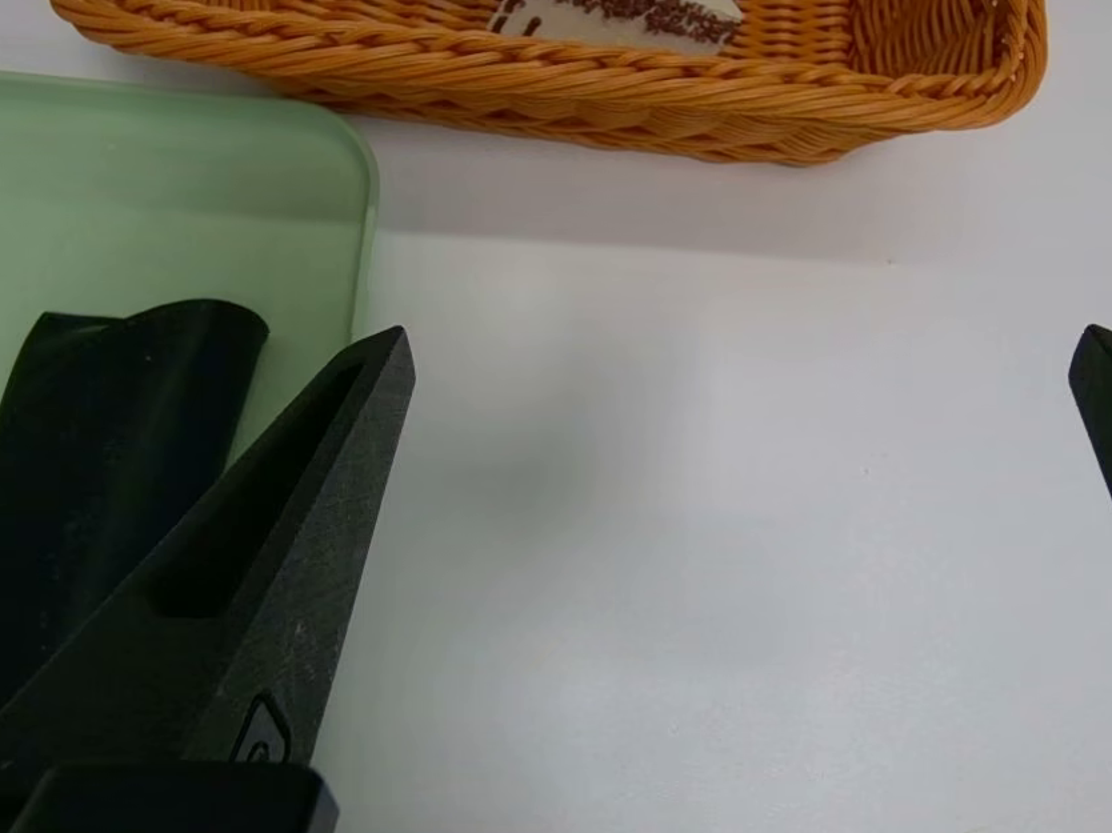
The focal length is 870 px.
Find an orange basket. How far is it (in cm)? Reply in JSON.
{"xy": [604, 95], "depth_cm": 24.7}
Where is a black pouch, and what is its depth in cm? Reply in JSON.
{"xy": [43, 508], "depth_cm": 23.6}
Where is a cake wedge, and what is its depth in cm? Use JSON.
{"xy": [616, 1], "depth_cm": 26.8}
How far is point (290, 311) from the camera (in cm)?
30.0
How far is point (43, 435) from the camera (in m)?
0.24
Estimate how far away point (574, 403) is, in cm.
30.7
